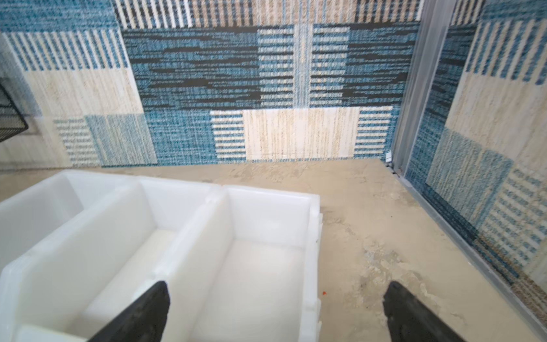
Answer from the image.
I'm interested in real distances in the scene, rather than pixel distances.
pixel (59, 110) to pixel (391, 94) straight line = 70 cm
pixel (391, 94) depth estimate = 46 cm
range pixel (447, 29) to pixel (436, 304) = 41 cm
pixel (436, 304) observed depth = 22 cm
lens-to-pixel (173, 123) distance = 49 cm
more remote of pixel (59, 110) and pixel (447, 29) = Pixel (59, 110)
pixel (522, 213) depth (from camera) = 26 cm
